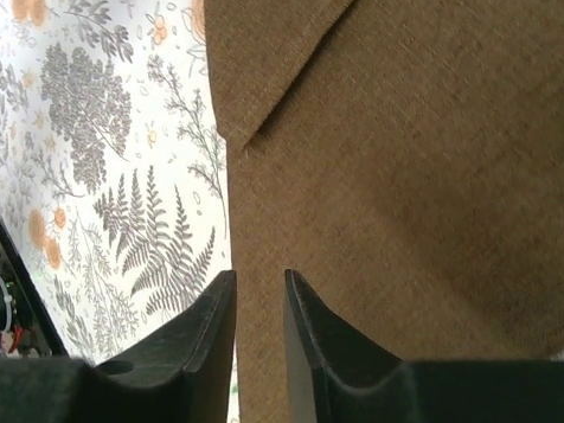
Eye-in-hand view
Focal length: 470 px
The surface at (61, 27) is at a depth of 38.1 centimetres.
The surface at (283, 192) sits 23.3 centimetres from the camera.
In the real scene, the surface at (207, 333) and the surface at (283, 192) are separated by 14.7 centimetres, point to point.
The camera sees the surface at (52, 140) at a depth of 40.6 centimetres.
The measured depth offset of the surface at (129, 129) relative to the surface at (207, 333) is 23.3 centimetres.
